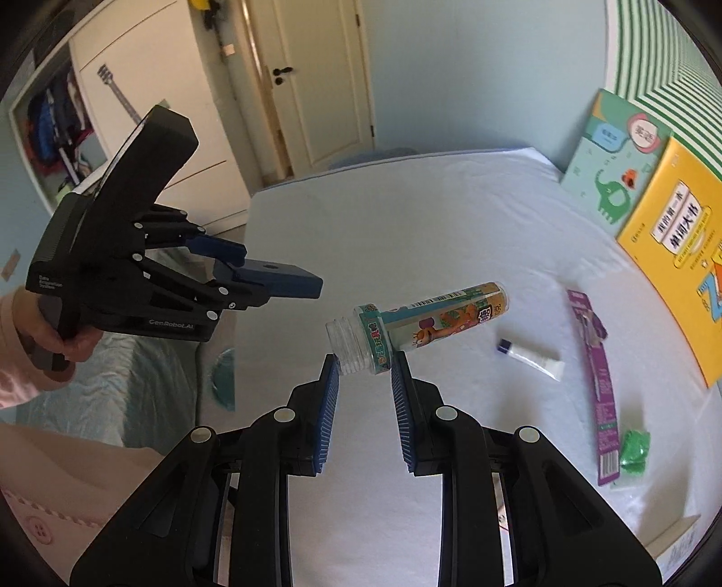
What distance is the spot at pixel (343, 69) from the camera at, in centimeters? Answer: About 144.7 cm
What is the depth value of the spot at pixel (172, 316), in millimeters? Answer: About 117 mm
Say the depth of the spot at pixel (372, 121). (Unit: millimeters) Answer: About 1875 mm
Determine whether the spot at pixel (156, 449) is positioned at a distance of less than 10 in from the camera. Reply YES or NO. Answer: NO
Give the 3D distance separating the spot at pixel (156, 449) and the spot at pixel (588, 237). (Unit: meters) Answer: About 1.249 m
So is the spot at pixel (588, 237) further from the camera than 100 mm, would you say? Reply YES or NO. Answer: YES
